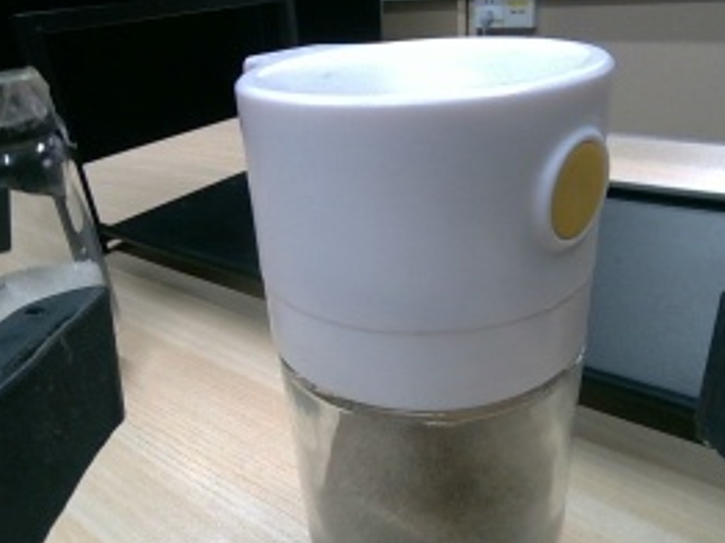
Estimate how far from the lens pixel x=558, y=359 is. Measure in mm. Leave out the unit.

108

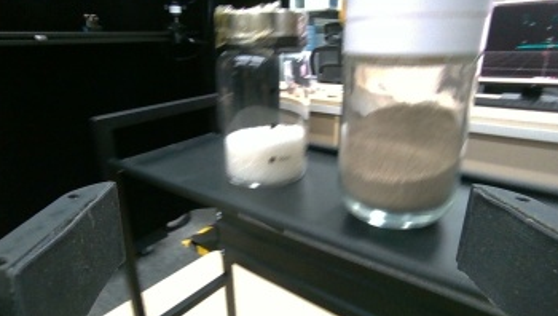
Estimate how far from the lens pixel x=526, y=161 is. Measure in mm. Leave out the unit.

1347

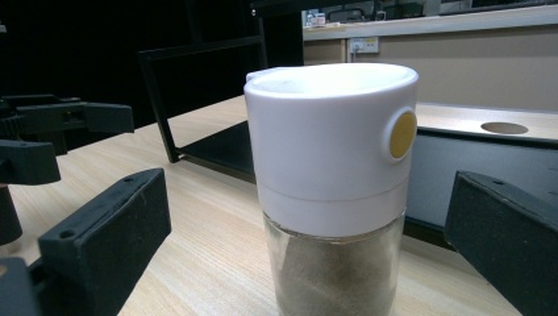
Estimate how far from the lens pixel x=540, y=166 is. Measure in mm. Leave out the unit.

273

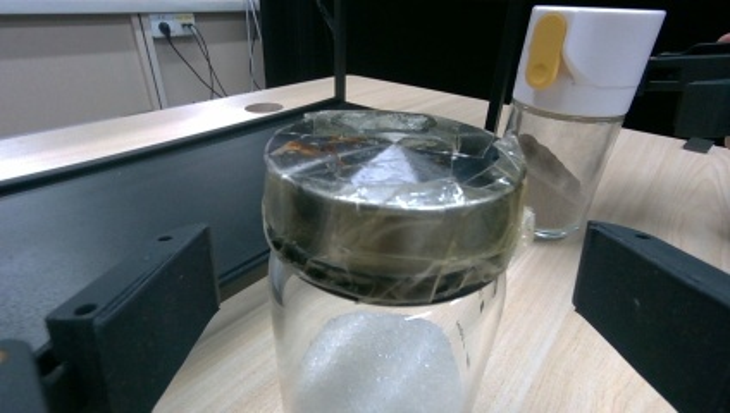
Estimate how far from the lens pixel x=429, y=289 is. Measure in mm. Leave out the unit.

65

